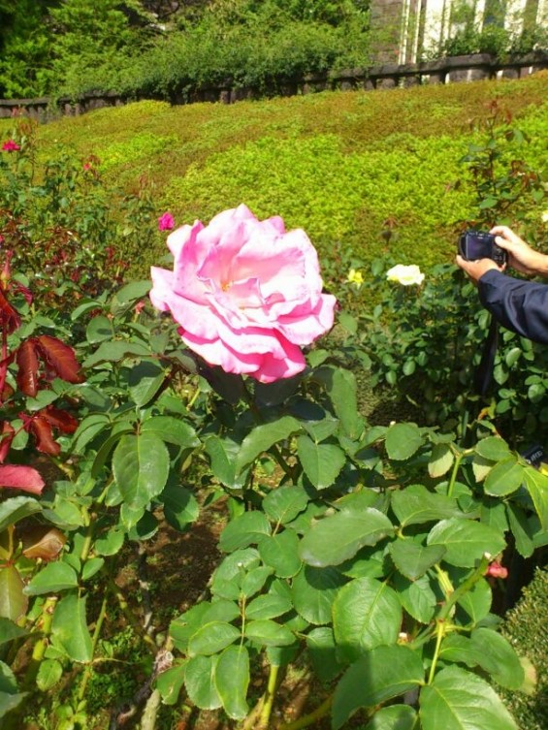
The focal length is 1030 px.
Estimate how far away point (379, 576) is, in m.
0.741
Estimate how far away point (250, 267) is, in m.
0.775
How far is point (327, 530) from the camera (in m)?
0.730
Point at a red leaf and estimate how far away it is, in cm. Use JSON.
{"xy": [27, 367], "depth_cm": 90.5}
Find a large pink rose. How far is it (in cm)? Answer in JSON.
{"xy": [245, 293], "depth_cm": 75.7}
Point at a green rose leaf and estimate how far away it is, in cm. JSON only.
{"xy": [343, 535], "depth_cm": 72.4}
